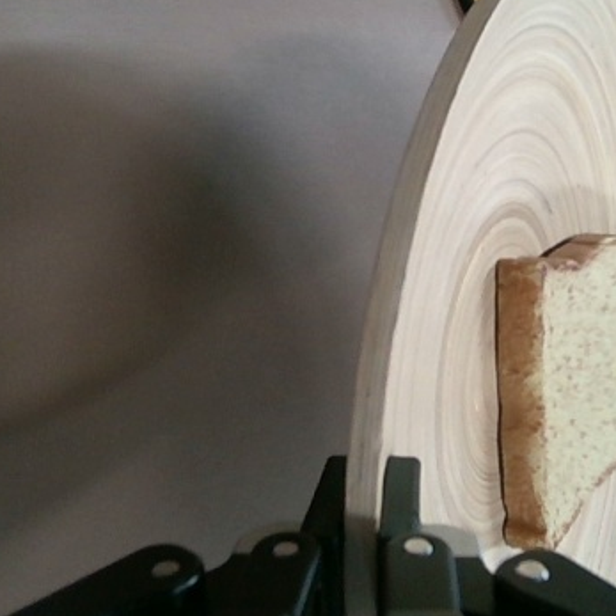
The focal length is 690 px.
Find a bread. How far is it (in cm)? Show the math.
Position in the image: (581, 354)
Opposite edges: (579, 237), (583, 503)
Size in the image = √((583 − 579)² + (503 − 237)²) = 266 px
Actual size ≈ 11.6 cm
Distance from the camera = focal length × actual size / size in the image = 690 × 11.6 / 266 = 30.1 cm
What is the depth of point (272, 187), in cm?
31.6
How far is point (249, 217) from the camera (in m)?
0.302
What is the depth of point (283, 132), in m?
0.322
